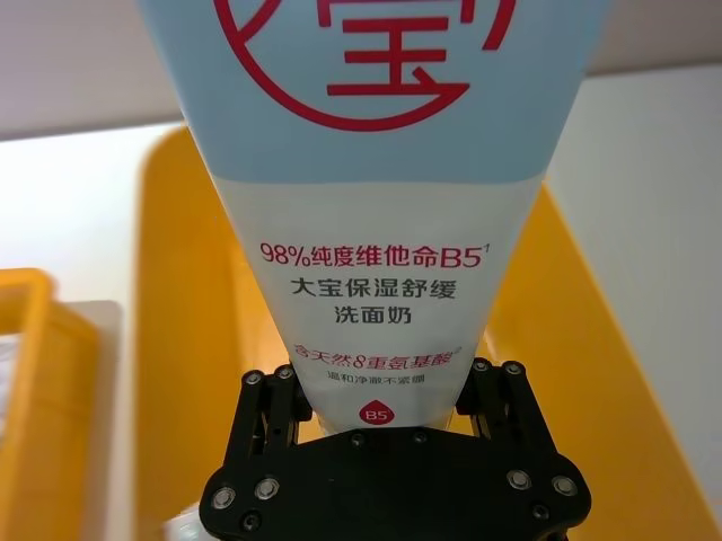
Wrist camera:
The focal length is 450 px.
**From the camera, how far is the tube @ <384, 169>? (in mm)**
about 66 millimetres

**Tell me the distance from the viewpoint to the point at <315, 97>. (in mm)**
about 59 millimetres

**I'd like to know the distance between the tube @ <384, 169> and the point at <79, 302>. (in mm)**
about 325 millimetres

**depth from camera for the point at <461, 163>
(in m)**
about 0.06 metres

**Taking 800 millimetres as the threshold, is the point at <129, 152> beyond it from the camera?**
no

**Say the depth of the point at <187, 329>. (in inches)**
about 9 inches

